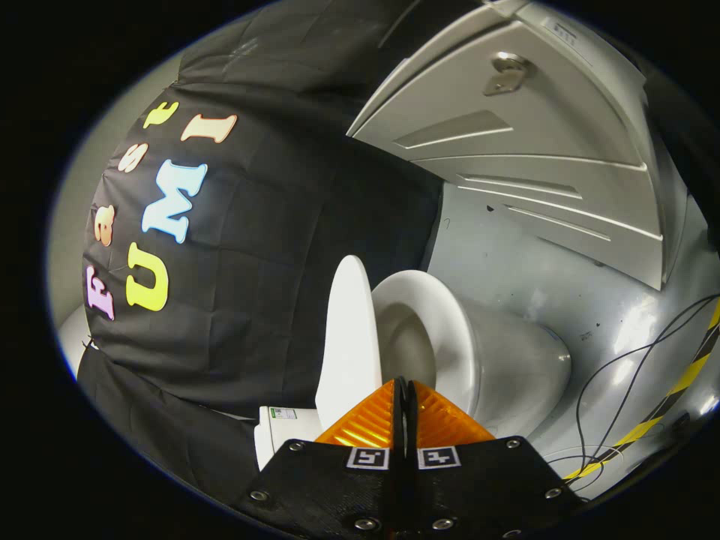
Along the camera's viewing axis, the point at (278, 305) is 969 mm out.
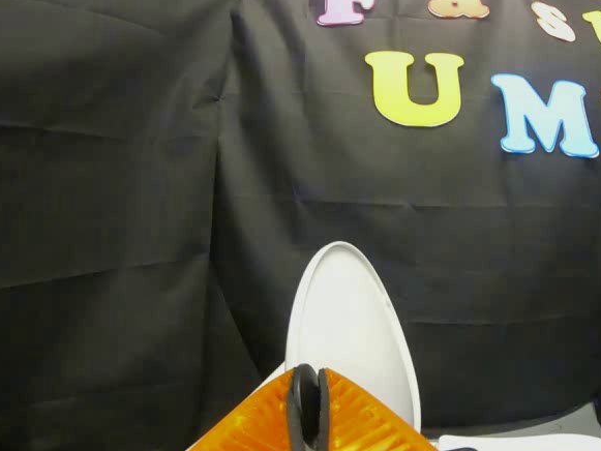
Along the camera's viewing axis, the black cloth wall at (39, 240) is 585 mm out.
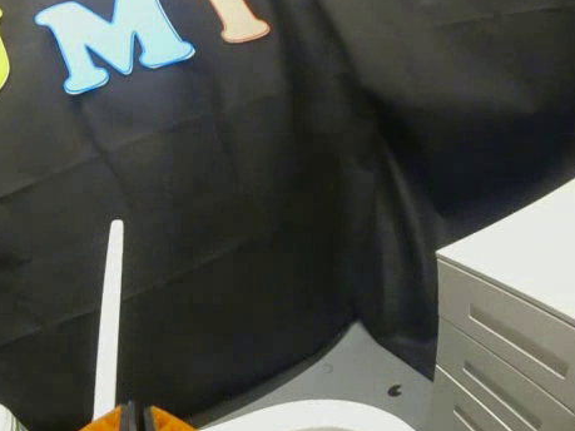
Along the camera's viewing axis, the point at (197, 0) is 1039 mm out.
